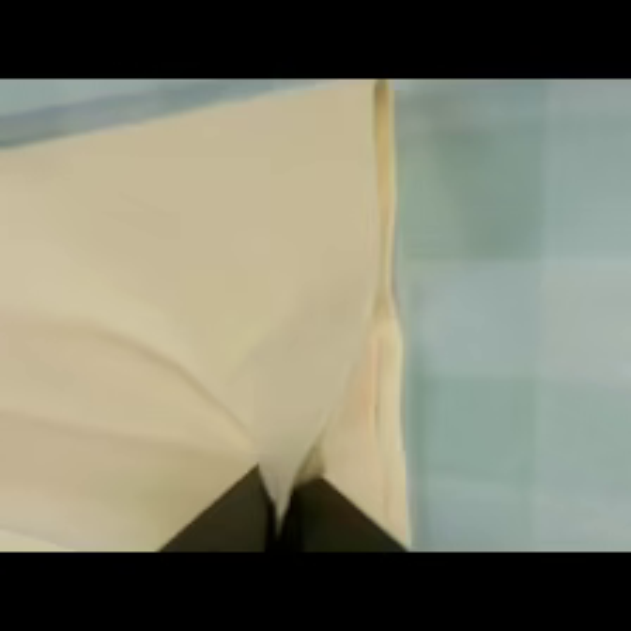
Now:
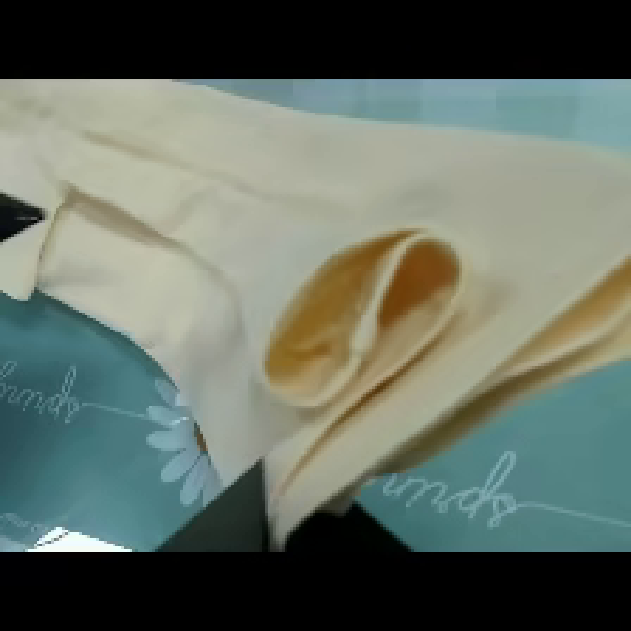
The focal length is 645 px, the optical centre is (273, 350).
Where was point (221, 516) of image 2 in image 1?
on the gripper
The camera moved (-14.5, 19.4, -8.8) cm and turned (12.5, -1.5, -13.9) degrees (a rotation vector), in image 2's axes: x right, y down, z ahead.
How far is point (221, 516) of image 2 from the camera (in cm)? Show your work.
Same point in image 1: it moves with the camera, so can't triangulate
Depth by eye ≈ 14.8 cm
